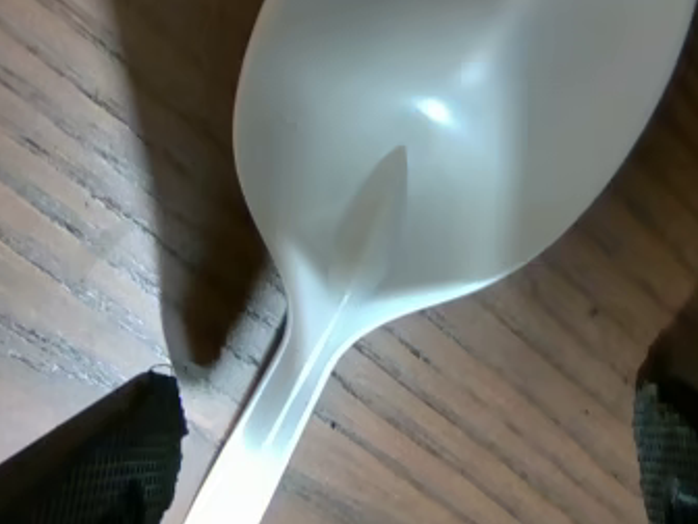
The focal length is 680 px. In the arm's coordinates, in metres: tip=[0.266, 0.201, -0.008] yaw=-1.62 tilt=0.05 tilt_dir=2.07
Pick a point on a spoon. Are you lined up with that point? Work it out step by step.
Spoon: pixel (474, 17)
Where the gripper would land: (395, 387)
Offset right in the image ~ 0.007 m
Offset up in the image ~ 0.056 m
Image right, in the arm's axes = (cos(yaw), sin(yaw)) = (cos(-1.62), sin(-1.62)) = (-0.049, -0.999)
Image up, in the arm's axes = (-sin(yaw), cos(yaw)) = (0.999, -0.049)
Move = offset right * image right + offset up * image up = 0.007 * (-0.049, -0.999) + 0.056 * (0.999, -0.049) = (0.056, -0.010) m
New position = tip + move = (0.266, 0.201) + (0.056, -0.010) = (0.322, 0.191) m
Length of the move = sqrt(0.056**2 + (-0.010)**2) = 0.057 m
Lined up (within 0.02 m)? 0.057 >= 0.02, so no
